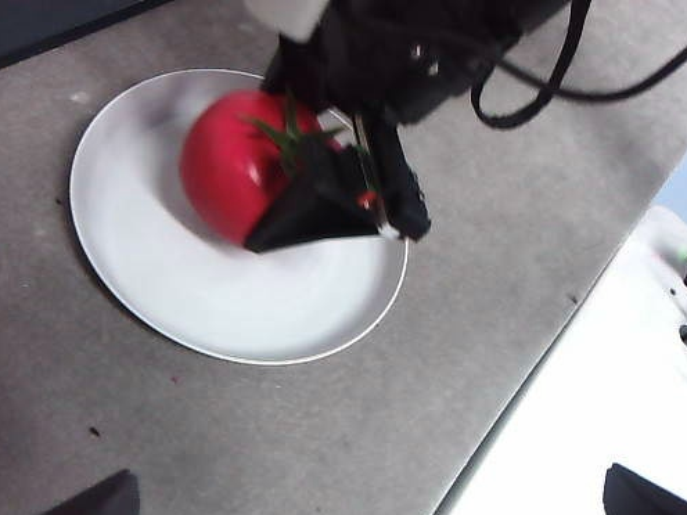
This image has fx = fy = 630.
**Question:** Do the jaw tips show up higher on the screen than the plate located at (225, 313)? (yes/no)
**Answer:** No.

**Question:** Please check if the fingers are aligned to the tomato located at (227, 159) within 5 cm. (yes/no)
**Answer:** No.

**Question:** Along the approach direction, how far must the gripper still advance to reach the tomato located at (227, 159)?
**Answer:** Approximately 20.9 cm.

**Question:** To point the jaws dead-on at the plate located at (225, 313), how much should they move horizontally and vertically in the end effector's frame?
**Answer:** Left by 8.0 cm, down by 3.7 cm.

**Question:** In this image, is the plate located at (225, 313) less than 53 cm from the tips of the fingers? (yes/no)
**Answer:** Yes.

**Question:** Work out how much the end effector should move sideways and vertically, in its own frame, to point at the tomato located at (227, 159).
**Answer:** Left by 7.1 cm, up by 4.3 cm.

